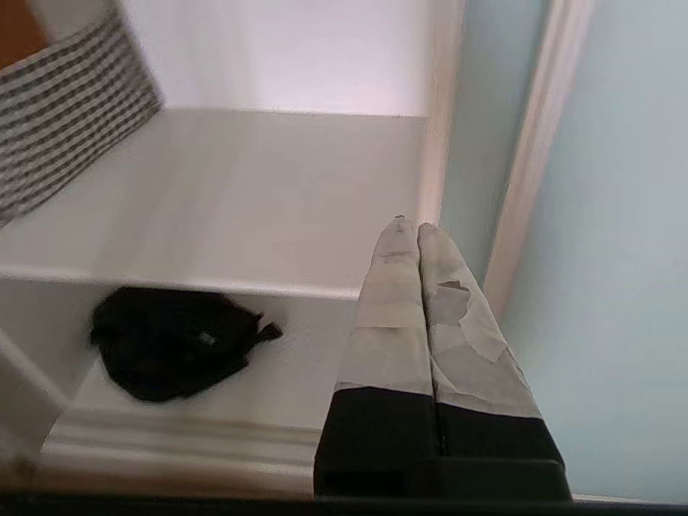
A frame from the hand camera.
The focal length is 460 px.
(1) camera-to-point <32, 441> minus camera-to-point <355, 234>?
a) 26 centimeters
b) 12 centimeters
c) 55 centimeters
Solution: a
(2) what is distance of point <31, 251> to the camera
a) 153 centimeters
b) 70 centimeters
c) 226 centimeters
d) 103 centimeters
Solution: b
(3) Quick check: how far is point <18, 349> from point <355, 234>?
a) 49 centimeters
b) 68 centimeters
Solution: b
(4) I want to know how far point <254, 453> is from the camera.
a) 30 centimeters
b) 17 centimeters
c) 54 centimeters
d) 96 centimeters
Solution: d
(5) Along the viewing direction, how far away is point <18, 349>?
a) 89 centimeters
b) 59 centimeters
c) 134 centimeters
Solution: a
